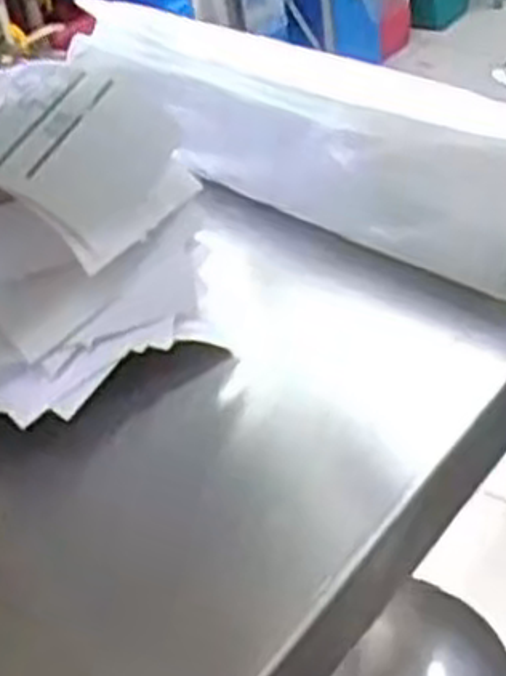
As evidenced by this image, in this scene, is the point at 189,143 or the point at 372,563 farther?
the point at 189,143

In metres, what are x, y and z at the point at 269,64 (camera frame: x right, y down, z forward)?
(0.007, -0.112, 0.455)

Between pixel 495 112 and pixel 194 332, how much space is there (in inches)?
5.24

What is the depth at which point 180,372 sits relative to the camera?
37.2cm

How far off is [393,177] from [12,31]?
1975 mm

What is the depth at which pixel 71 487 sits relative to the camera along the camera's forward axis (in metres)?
0.36

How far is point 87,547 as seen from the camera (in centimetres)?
36.9

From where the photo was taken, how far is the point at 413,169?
38.9cm

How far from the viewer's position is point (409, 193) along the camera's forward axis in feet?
1.28

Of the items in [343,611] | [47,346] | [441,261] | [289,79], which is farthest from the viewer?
[289,79]

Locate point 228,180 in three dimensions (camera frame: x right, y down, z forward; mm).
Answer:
(-10, -65, 462)

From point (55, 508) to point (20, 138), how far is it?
115 mm

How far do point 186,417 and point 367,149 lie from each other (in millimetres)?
117

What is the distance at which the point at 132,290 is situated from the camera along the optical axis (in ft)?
1.18

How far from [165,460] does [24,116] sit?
120 mm

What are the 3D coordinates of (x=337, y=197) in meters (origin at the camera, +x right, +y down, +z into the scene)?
(0.032, -0.053, 0.417)

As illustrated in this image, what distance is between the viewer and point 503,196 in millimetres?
373

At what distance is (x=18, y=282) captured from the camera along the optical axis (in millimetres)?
340

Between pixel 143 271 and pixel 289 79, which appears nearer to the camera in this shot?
pixel 143 271

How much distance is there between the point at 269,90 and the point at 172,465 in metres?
0.16

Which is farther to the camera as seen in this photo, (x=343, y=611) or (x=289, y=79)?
(x=289, y=79)

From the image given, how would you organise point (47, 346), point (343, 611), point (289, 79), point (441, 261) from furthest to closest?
1. point (289, 79)
2. point (441, 261)
3. point (47, 346)
4. point (343, 611)

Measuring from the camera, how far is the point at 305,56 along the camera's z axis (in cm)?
45.2
